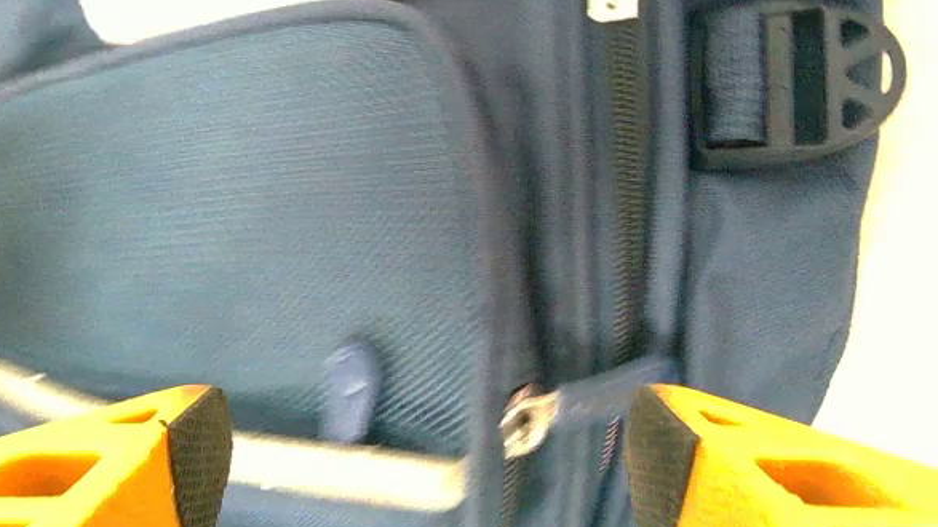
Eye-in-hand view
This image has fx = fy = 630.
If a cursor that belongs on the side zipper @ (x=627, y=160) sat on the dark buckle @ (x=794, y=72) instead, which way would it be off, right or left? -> Right
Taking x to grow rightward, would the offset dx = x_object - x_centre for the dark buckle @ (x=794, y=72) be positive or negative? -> Positive
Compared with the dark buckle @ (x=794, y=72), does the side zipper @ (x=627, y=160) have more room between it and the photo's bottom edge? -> No
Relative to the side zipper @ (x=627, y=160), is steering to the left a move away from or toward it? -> Away from
